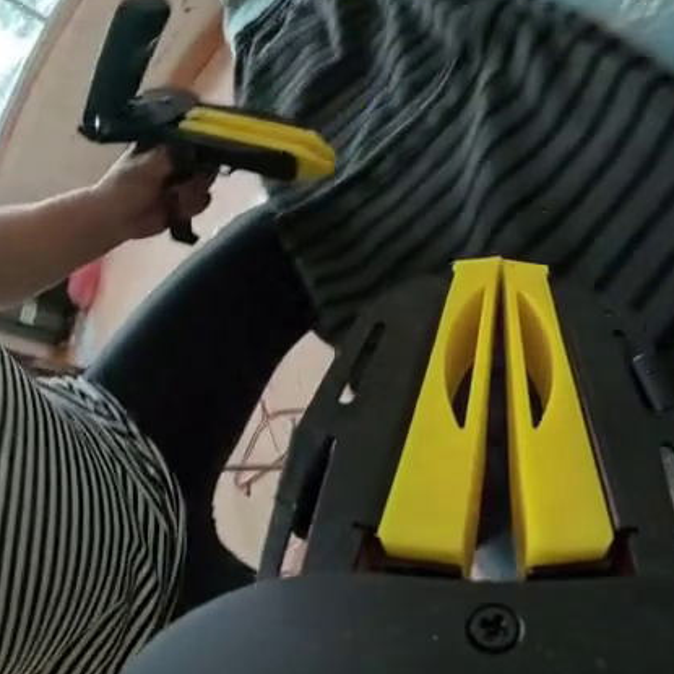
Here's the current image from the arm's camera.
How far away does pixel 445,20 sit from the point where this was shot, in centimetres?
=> 41.1
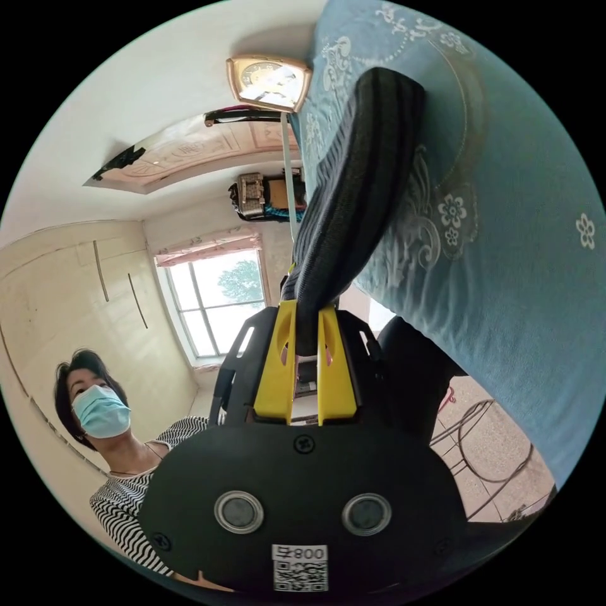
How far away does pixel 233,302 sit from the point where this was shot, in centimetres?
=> 382.0
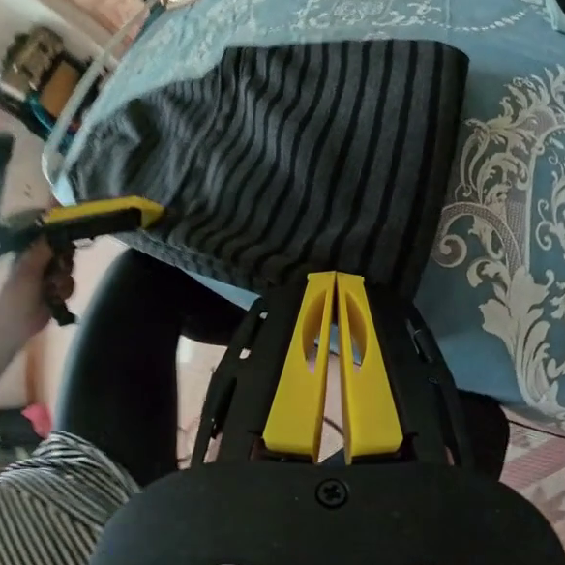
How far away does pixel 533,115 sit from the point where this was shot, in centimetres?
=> 18.9
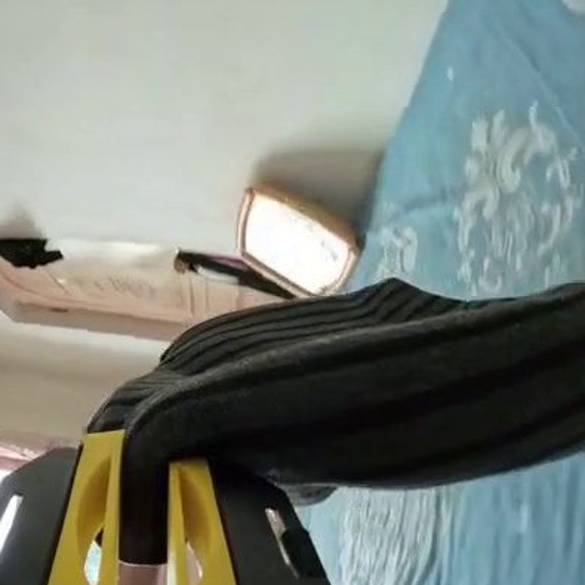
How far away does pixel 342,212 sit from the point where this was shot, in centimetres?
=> 146.4
